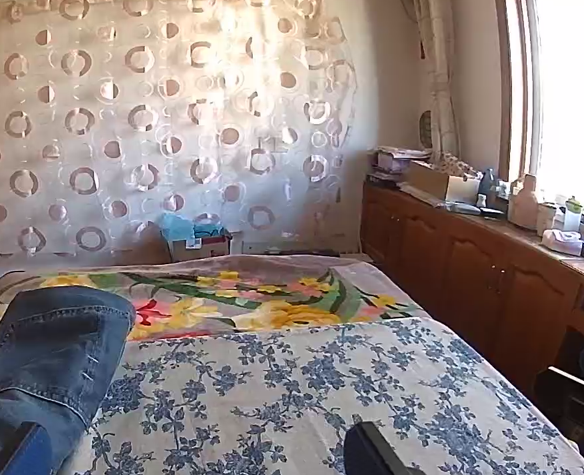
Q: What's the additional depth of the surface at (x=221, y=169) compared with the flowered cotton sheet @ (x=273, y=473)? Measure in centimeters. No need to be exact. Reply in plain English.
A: The surface at (x=221, y=169) is 182 cm farther back.
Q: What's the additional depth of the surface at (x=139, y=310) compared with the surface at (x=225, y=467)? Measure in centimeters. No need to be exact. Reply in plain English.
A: The surface at (x=139, y=310) is 82 cm farther back.
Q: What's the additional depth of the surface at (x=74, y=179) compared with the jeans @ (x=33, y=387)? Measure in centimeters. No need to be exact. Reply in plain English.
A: The surface at (x=74, y=179) is 157 cm farther back.
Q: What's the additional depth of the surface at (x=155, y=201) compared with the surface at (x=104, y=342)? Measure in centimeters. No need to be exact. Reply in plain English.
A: The surface at (x=155, y=201) is 168 cm farther back.
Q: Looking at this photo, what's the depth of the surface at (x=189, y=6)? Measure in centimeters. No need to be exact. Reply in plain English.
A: Roughly 183 cm.
